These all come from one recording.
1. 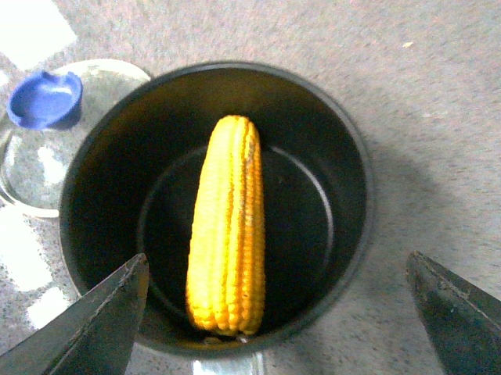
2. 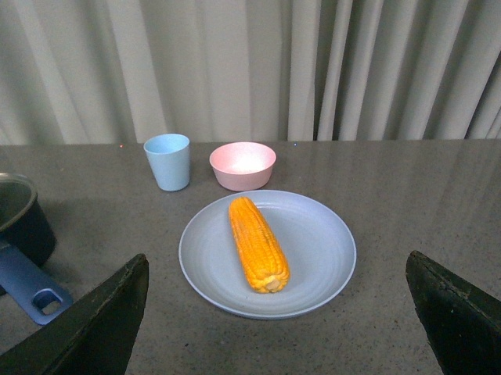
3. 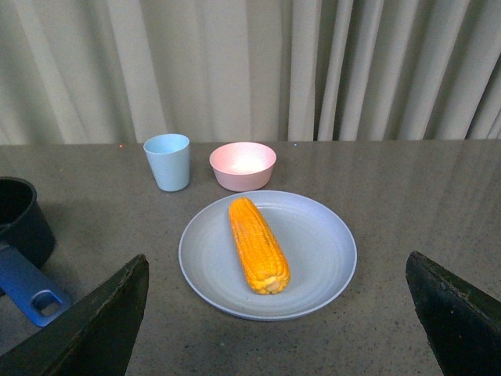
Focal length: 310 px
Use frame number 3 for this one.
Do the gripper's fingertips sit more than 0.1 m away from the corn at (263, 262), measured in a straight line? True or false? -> true
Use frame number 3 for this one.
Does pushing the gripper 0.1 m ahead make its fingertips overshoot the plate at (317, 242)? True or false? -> false
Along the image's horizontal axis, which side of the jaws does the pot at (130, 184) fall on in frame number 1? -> left
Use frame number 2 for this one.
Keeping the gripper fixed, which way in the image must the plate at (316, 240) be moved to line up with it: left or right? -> left
